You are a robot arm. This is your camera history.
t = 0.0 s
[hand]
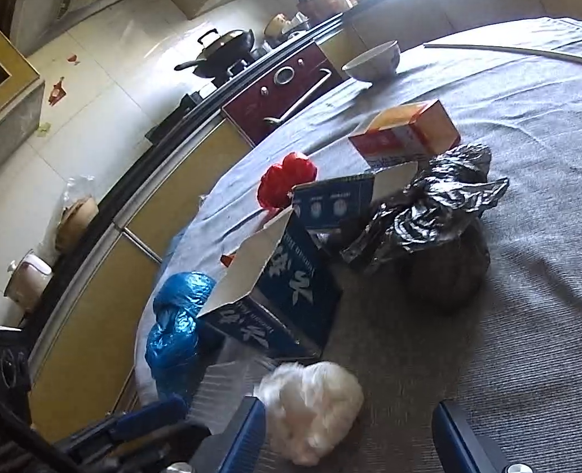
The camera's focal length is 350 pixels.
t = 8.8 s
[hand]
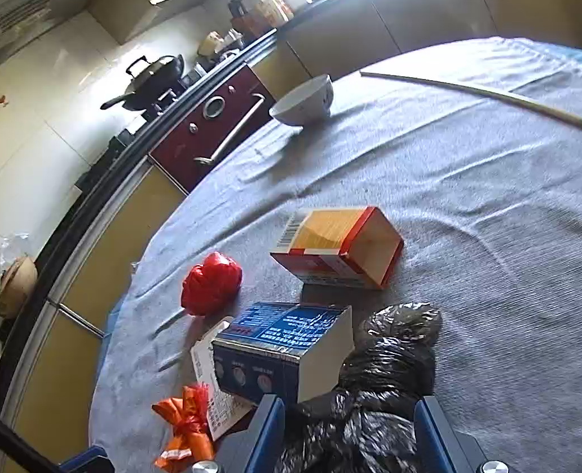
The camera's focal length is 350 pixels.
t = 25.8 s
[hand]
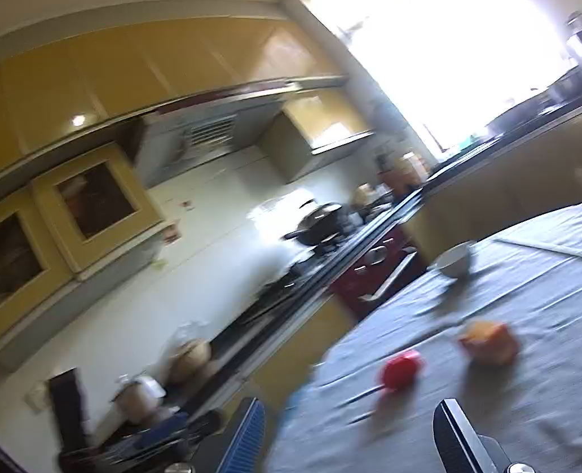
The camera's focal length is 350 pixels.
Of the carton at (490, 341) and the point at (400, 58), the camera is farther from the point at (400, 58).
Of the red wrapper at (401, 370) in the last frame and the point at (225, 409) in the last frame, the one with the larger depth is the point at (225, 409) in the last frame.
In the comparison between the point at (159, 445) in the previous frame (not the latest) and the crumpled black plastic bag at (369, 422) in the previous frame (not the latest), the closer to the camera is the crumpled black plastic bag at (369, 422) in the previous frame (not the latest).
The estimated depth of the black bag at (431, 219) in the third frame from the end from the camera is 5 in.
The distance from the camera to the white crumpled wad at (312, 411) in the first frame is 6 in.
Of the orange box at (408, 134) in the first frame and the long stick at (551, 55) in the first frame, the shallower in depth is the orange box.
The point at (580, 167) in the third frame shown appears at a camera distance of 46 in.
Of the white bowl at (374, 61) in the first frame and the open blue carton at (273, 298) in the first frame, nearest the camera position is the open blue carton.
